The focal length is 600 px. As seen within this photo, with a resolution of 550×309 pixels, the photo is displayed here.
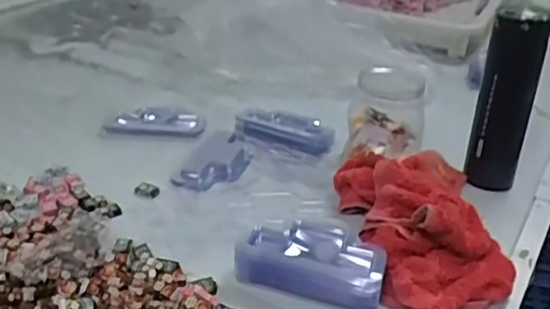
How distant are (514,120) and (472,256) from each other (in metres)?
0.430

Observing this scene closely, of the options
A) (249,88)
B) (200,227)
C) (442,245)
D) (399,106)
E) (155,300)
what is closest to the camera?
(155,300)

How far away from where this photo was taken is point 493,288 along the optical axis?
0.570 m

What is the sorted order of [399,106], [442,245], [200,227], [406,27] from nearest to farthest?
1. [442,245]
2. [200,227]
3. [399,106]
4. [406,27]

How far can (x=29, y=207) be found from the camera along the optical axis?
2.185ft

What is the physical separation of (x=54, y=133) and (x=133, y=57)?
0.305 meters

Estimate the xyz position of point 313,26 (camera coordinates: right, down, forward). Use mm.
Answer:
(60, -200, 943)

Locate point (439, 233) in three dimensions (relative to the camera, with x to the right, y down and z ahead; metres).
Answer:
(0.156, 0.075, 0.571)

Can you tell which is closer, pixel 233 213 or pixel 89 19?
pixel 233 213

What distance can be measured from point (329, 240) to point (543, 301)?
19.85 inches

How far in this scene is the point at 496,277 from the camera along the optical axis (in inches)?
22.73

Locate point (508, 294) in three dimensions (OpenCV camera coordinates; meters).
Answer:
(0.224, 0.134, 0.580)

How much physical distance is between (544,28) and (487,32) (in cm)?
64.8

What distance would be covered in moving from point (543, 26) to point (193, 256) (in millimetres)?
488

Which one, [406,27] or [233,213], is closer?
[233,213]

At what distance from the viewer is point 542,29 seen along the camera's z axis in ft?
2.389

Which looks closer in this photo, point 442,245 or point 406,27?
point 442,245

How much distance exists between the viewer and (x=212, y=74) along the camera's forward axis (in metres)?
1.007

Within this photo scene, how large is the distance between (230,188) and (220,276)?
153mm

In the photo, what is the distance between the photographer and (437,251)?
58.1cm

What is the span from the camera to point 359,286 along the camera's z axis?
54.1 cm

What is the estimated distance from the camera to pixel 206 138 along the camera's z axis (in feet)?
2.643

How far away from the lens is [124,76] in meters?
0.989
